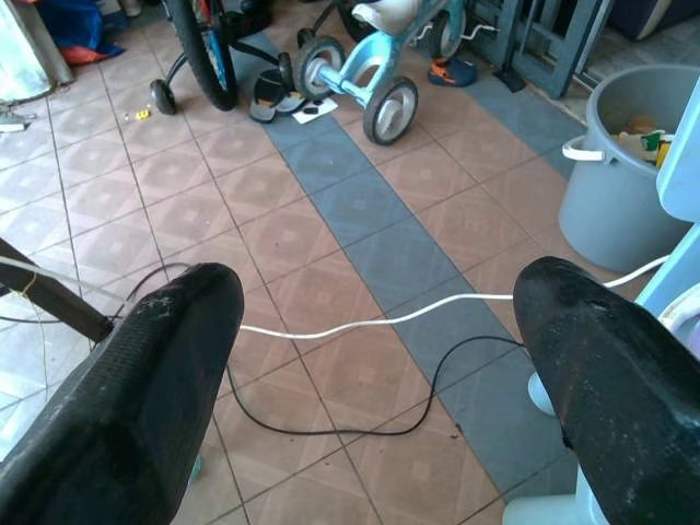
**Could you estimate how far pixel [302, 176] is from the camera? Measure in centimeters. Just the number.**
116.8

**Could you estimate how far pixel [291, 221] is from the camera? Measure in centimeters. Just the number.**
109.1

**Could you estimate how far pixel [328, 506] is from the camera? Measure in centimeters. Just the number.**
76.5

**Could you estimate how far pixel [38, 343] is from the camera? Measure in centimeters. Just the number.**
95.8

